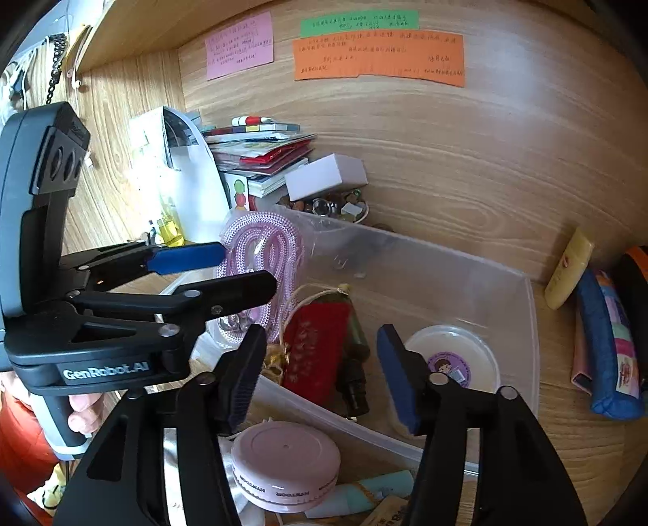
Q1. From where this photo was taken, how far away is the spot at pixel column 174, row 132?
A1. 9.4 in

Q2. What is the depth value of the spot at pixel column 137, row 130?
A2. 9.4 in

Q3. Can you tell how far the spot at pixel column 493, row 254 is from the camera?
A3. 10.6 in

